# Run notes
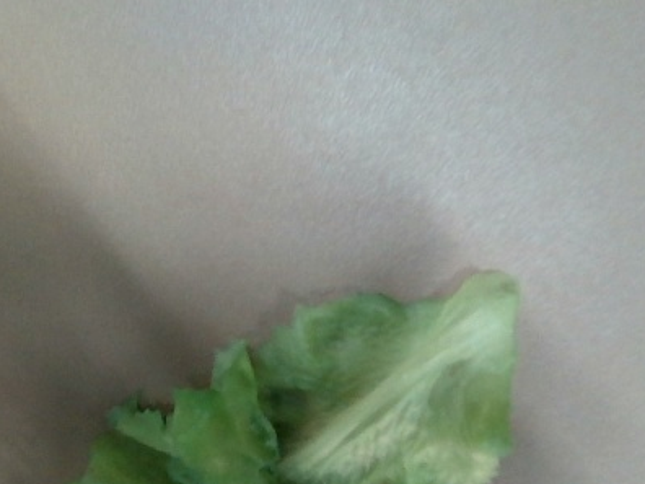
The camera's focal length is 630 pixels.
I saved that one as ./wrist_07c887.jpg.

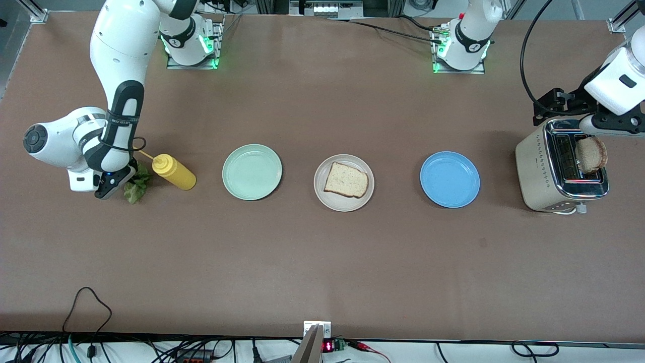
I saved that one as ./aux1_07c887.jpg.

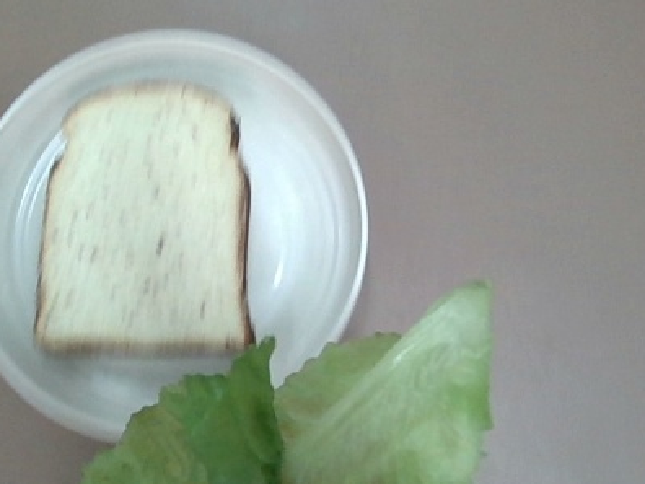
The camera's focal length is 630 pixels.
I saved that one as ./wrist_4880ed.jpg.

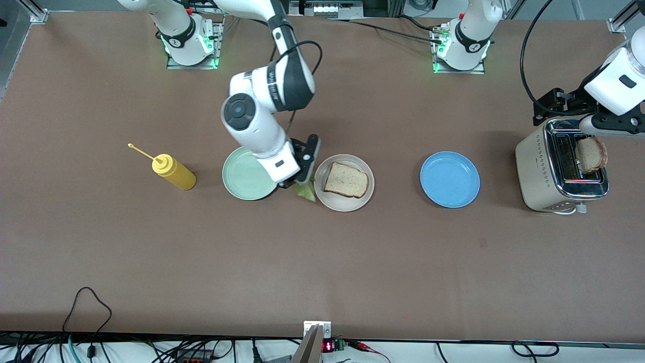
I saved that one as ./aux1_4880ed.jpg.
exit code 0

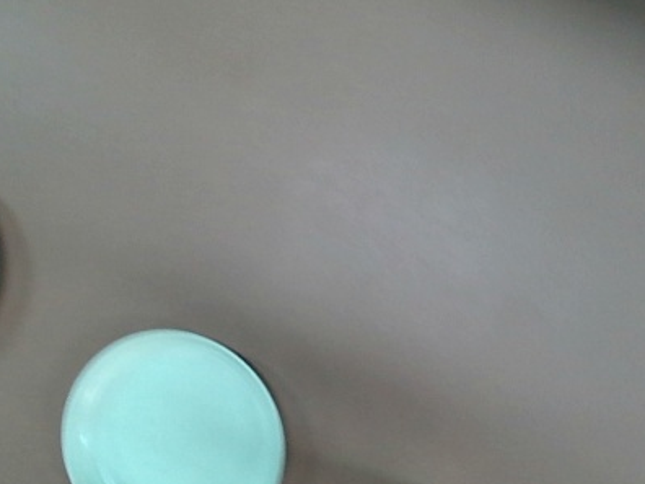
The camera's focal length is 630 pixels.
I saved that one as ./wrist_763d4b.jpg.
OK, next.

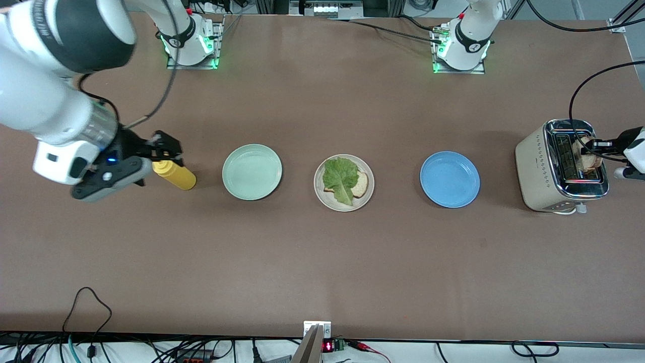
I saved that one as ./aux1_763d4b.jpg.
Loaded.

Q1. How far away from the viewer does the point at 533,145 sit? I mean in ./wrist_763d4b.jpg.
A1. 53.2 centimetres

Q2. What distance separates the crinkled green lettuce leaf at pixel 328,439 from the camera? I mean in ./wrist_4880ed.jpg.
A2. 16.1 centimetres

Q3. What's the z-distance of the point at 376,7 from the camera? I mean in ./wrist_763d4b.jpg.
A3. 55.2 centimetres

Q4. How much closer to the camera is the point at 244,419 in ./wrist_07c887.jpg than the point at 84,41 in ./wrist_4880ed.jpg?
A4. 20.6 centimetres

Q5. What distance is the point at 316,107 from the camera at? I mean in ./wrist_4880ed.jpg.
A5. 31.7 centimetres

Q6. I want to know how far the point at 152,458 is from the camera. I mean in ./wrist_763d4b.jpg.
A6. 54.5 centimetres

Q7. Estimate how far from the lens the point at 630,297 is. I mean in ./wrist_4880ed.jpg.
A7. 32.1 centimetres

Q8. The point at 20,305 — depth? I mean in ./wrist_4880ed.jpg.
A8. 30.5 centimetres

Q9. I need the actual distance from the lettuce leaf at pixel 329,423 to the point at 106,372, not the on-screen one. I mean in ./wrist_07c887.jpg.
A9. 5.9 centimetres

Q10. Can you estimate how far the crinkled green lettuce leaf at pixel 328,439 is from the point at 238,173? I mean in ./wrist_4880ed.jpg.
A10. 18.2 centimetres

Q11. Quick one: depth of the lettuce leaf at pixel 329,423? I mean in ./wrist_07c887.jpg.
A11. 14.8 centimetres

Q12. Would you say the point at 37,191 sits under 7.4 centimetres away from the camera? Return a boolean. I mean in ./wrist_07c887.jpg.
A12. False

